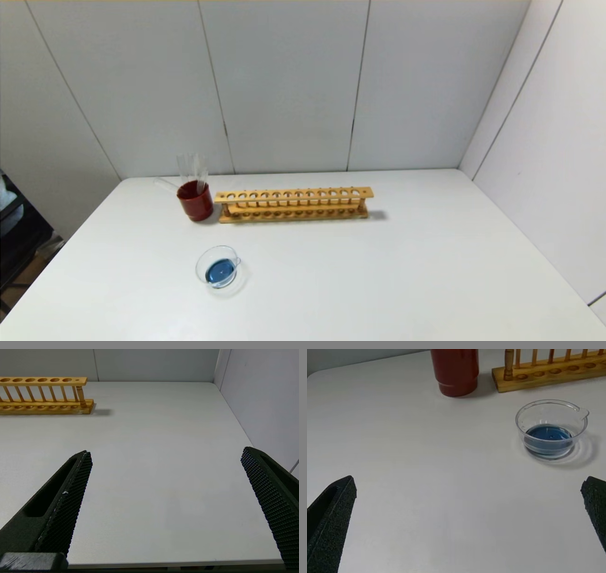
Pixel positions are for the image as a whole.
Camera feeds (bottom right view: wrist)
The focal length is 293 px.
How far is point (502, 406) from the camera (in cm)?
45.5
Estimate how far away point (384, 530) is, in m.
0.346
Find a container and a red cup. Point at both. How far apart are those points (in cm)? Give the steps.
Container: pixel (551, 429), depth ~ 40.9 cm
Red cup: pixel (455, 365), depth ~ 46.6 cm
Gap across the image ~ 17.6 cm
Depth gap = 46.6 - 40.9 = 5.7 cm
Distance = sqrt(gap across the image**2 + depth gap**2) = sqrt(17.6**2 + 5.7**2) = 18.5 cm
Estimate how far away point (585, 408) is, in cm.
43.3
